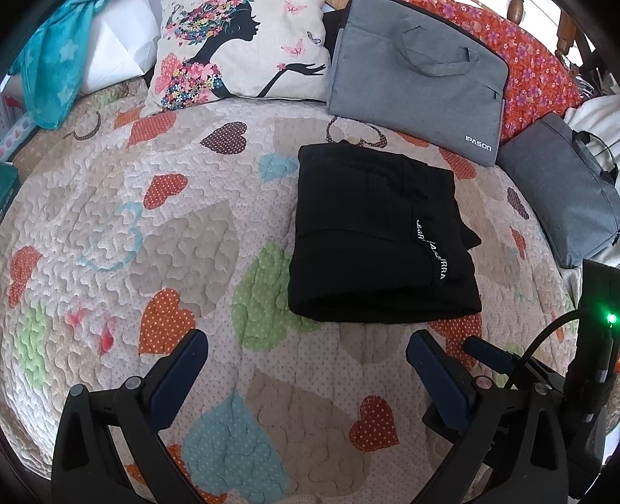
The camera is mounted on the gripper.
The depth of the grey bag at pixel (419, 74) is 0.30 meters.
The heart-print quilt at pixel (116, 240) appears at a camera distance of 0.20 meters.
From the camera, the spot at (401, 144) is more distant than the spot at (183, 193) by 0.10 meters.
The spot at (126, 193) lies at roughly 0.24 meters from the camera.
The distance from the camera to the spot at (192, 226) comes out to 0.23 meters.
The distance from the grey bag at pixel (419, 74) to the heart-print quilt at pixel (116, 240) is 0.54 meters.
